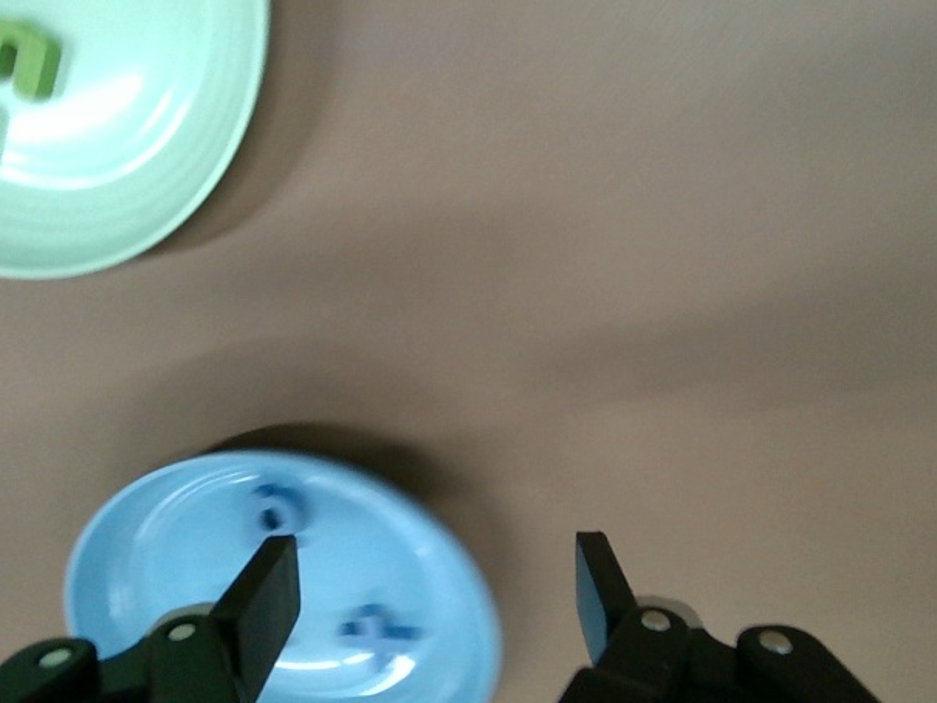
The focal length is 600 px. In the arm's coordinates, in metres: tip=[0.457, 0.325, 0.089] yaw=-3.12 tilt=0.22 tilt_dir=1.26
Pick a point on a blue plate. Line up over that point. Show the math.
Blue plate: pixel (397, 626)
Going straight down, the gripper lands at: (464, 406)
Gap right in the image ≈ -0.032 m
Gap up in the image ≈ -0.109 m
Image right, in the arm's axes = (cos(yaw), sin(yaw)) = (cos(-3.12), sin(-3.12)) = (-1.000, -0.022)
Image up, in the arm's axes = (-sin(yaw), cos(yaw)) = (0.022, -1.000)
Move = gap right * image right + gap up * image up = -0.032 * (-1.000, -0.022) + (-0.109) * (0.022, -1.000) = (0.030, 0.110) m
Target = tip + move = (0.457, 0.325) + (0.030, 0.110) = (0.487, 0.435) m
Distance to move = sqrt(0.030^2 + 0.110^2) = 0.114 m
Lined up already (within 0.02 m)? 0.114 >= 0.02, so no
